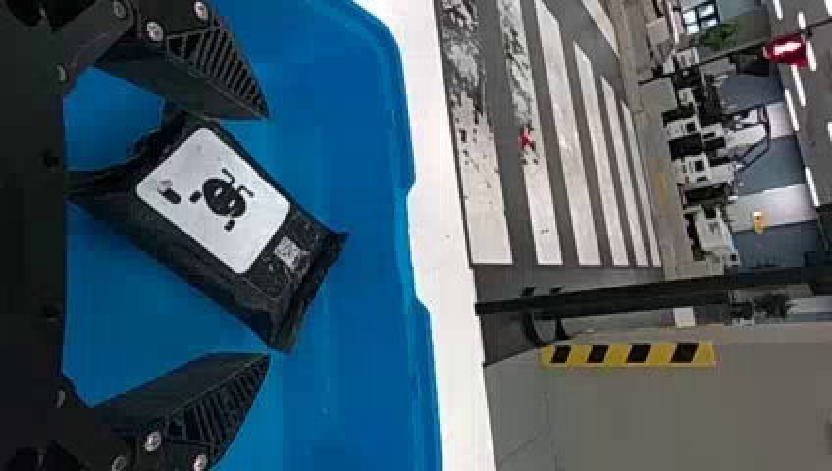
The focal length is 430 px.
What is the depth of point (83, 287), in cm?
20.0
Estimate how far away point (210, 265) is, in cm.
21.6
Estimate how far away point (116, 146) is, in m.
0.221
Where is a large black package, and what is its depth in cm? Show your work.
Location: (195, 201)
Edges: (133, 154), (317, 289)
Size in the image = √((317 − 133)² + (289 − 154)²) = 228 px
True size ≈ 12.0 cm
Depth = focal length × true size ÷ size in the image = 430 × 12.0 ÷ 228 = 22.6 cm
